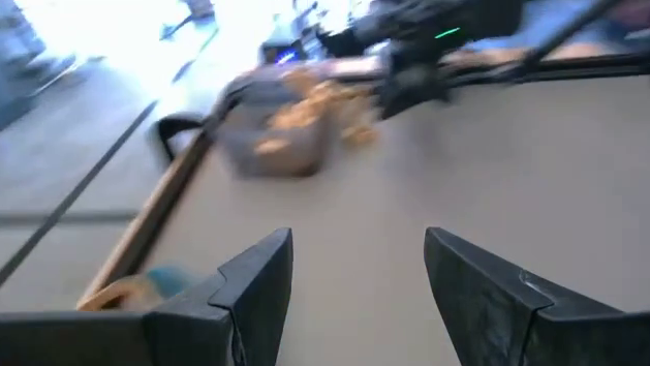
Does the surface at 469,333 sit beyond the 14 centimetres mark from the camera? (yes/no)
no
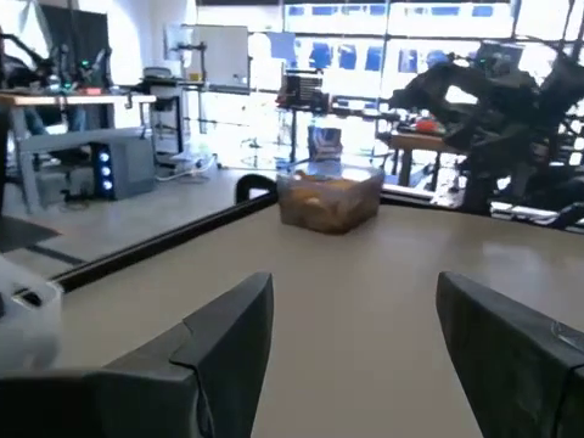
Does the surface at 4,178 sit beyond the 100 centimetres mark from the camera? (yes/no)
yes
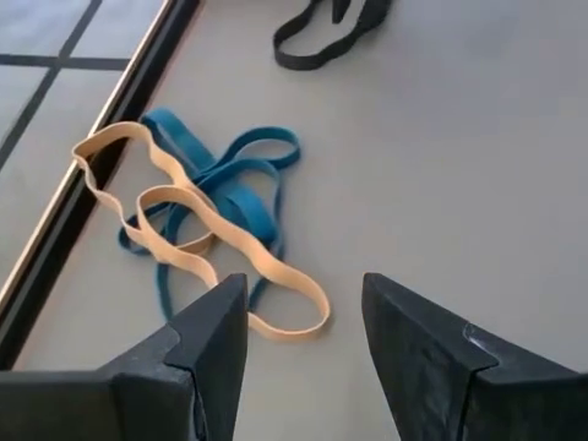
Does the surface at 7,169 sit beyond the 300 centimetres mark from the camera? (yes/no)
no
